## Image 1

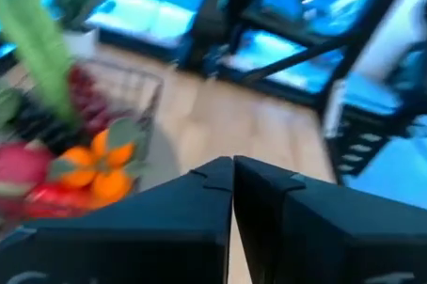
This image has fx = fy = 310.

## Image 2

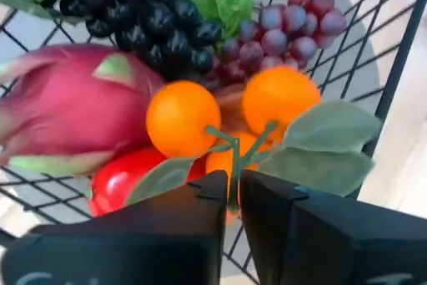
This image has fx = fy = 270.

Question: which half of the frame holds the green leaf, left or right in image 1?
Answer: left

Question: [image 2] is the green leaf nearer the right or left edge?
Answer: right

